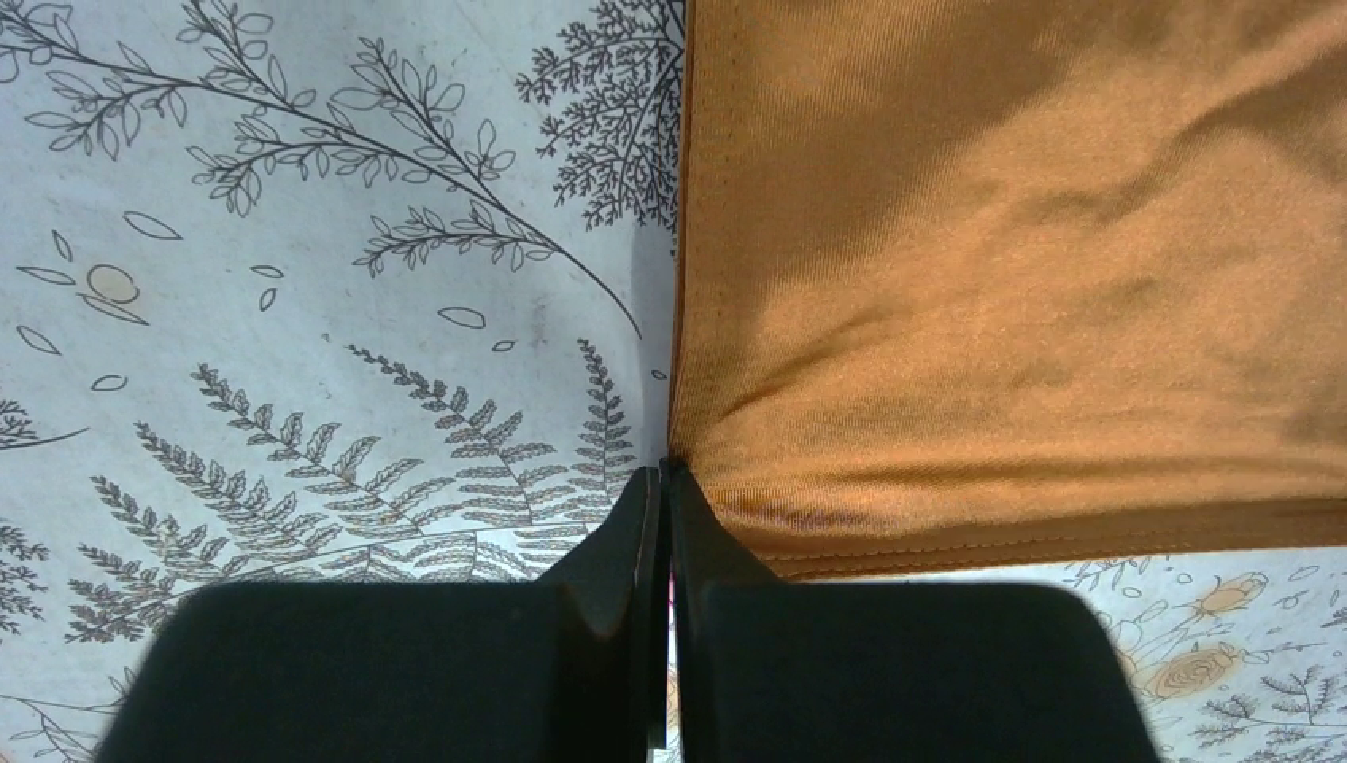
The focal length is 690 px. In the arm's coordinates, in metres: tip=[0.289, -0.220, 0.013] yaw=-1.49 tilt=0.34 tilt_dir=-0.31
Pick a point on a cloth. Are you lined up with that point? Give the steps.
Cloth: at (1012, 309)
Going straight down, the gripper lands at: (666, 470)
Error right in the picture ≈ 0.070 m
Error up in the picture ≈ 0.036 m
Picture right, in the arm's axes = (cos(yaw), sin(yaw)) = (cos(-1.49), sin(-1.49)) = (0.081, -0.997)
Picture up, in the arm's axes = (-sin(yaw), cos(yaw)) = (0.997, 0.081)
Move = error right × picture right + error up × picture up = 0.070 × (0.081, -0.997) + 0.036 × (0.997, 0.081) = (0.042, -0.067) m
Target = tip + move = (0.289, -0.220) + (0.042, -0.067) = (0.331, -0.287) m
Length of the move = √(0.042² + (-0.067)²) = 0.079 m
Lined up (within 0.02 m)? 0.079 ≥ 0.02, so no
